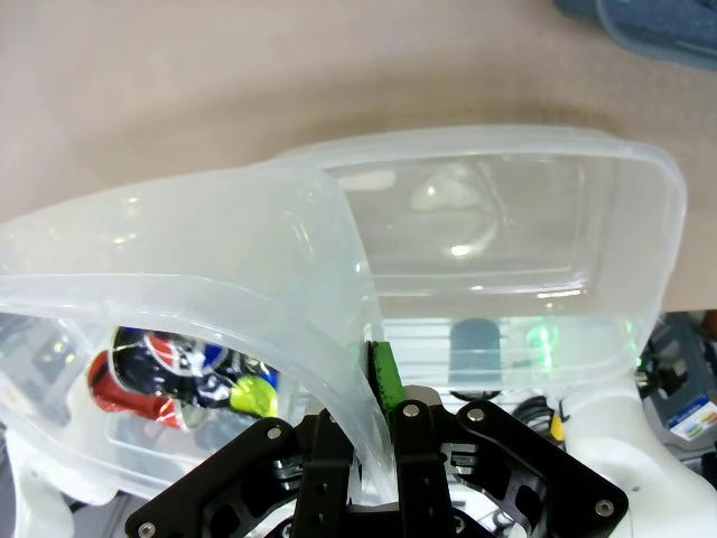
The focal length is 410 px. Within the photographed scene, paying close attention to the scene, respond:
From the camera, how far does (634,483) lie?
1.059 ft

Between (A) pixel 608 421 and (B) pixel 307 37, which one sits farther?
(A) pixel 608 421

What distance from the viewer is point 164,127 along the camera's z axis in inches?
13.31

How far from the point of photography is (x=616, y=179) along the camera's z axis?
11.39 inches

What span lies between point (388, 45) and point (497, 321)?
11.27 inches

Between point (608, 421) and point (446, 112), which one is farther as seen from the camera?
point (608, 421)

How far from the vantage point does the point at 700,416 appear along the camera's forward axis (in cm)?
103.6

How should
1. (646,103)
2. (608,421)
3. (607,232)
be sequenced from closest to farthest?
(646,103) → (607,232) → (608,421)

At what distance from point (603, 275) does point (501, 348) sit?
0.139m

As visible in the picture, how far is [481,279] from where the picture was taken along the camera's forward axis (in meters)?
0.380

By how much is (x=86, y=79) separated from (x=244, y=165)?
20.3 cm

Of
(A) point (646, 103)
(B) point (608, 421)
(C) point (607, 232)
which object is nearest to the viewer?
(A) point (646, 103)

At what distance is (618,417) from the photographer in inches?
14.96

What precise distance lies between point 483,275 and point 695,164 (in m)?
0.231

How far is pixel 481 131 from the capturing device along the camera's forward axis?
11.56 inches

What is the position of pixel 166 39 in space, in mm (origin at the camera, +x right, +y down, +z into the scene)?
(-167, -205, 283)

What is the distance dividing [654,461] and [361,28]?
498 millimetres

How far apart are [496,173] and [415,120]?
0.259 ft

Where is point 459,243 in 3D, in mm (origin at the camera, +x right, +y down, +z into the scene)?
(91, -30, 361)

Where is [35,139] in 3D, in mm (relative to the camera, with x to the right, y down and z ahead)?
(-399, -169, 368)

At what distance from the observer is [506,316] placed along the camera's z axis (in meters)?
0.402

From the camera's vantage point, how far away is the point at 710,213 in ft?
0.914

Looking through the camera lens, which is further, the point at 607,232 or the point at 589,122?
the point at 607,232
